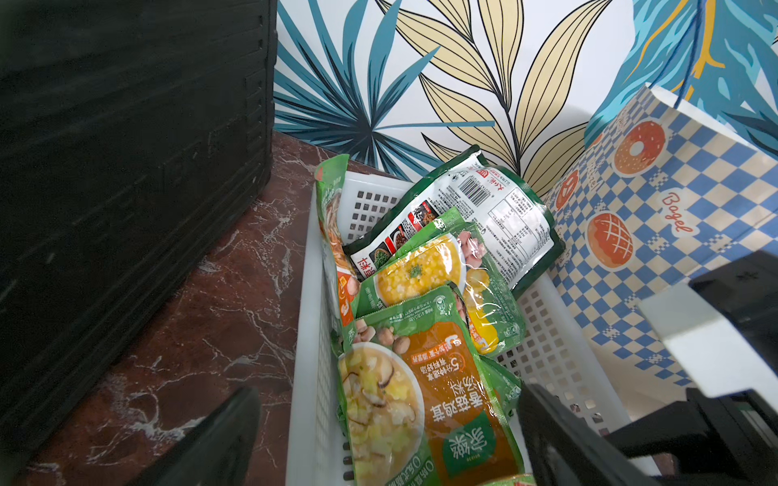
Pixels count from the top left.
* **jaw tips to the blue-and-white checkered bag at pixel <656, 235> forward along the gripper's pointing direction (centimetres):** 14
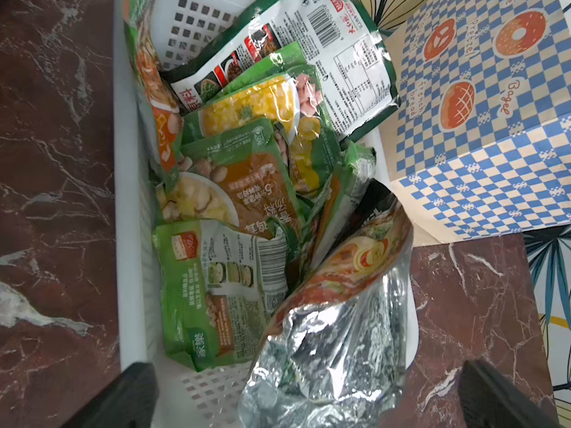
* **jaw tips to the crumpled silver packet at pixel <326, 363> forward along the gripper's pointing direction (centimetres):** 4
